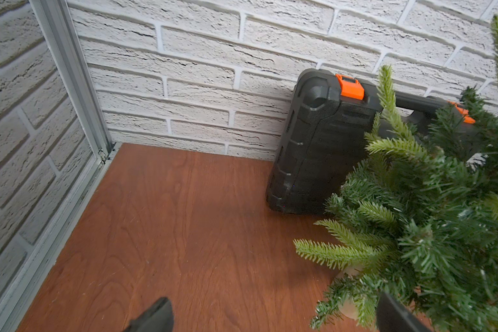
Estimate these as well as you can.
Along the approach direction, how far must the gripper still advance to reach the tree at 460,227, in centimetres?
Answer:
The tree at 460,227 is 11.6 cm ahead.
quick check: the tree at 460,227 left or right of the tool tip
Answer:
For the tree at 460,227, it's right.
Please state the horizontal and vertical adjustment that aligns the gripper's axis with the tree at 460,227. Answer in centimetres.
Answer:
The gripper should go 19.0 cm right and 5.4 cm down.
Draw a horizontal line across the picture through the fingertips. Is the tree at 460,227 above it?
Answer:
Yes.
